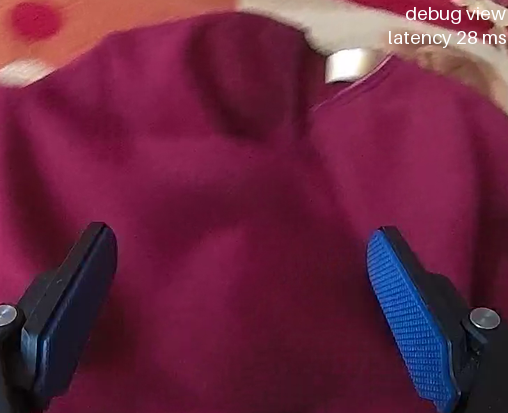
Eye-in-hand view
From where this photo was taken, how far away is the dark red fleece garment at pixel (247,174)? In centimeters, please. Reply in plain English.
Depth: 20.0 cm.
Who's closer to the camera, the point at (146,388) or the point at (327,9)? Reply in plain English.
The point at (146,388) is closer.
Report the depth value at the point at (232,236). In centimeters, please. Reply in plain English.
That's 19.0 cm.
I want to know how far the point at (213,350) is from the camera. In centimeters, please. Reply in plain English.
It's roughly 16.7 cm from the lens.
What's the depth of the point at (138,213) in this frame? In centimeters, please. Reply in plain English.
Approximately 18.4 cm.
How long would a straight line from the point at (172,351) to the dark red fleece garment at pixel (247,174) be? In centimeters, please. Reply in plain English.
Around 8.7 cm.
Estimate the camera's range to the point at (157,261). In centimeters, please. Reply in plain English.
I'd say 17.8 cm.
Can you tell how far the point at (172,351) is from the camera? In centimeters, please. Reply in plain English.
Maybe 16.1 cm.
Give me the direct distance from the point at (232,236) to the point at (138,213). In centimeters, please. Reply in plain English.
That's roughly 4.2 cm.
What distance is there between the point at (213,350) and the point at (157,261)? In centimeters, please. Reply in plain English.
4.4 cm
